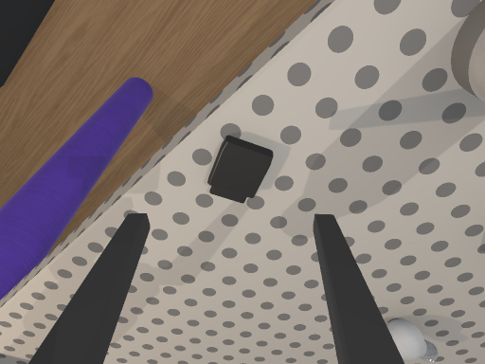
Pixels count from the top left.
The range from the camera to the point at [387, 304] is 26.5 centimetres.
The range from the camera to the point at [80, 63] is 88.9 centimetres.
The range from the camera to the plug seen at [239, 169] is 17.6 centimetres.
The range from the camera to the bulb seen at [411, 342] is 25.2 centimetres.
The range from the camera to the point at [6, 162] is 109.8 centimetres.
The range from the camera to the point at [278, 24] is 81.5 centimetres.
